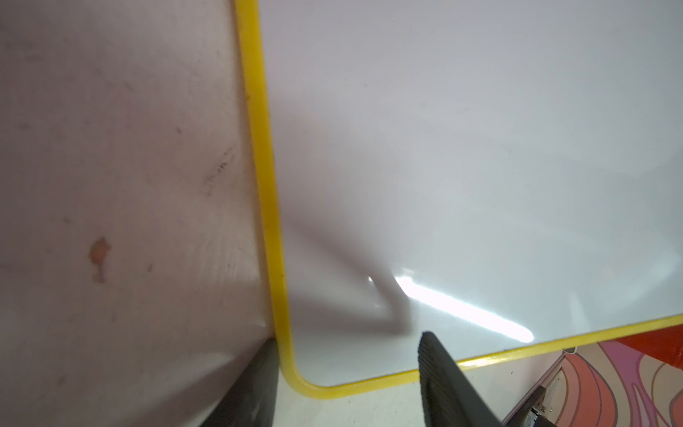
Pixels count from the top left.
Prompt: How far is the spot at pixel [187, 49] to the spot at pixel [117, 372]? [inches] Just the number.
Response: 3.3

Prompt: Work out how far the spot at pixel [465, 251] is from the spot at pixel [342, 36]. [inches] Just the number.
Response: 3.3

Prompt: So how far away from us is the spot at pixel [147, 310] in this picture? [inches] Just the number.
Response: 2.7

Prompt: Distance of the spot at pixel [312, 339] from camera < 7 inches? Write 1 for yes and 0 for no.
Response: 1

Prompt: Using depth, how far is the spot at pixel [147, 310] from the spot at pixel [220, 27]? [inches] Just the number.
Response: 2.9

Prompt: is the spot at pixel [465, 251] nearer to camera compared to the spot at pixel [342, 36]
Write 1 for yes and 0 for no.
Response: 0

